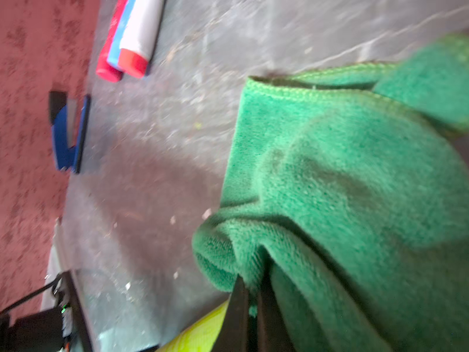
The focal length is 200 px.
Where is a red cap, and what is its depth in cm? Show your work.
Pixel: (133, 64)
Edge pixels: (127, 73), (136, 53)
Size in the image = √((136 − 127)² + (73 − 53)²) = 22 px
Actual size ≈ 2.5 cm
Distance from the camera = focal length × actual size ÷ size in the image = 200 × 2.5 ÷ 22 = 22.7 cm
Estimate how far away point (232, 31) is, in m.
0.15
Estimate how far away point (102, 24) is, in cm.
41.1
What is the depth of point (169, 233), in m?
0.18
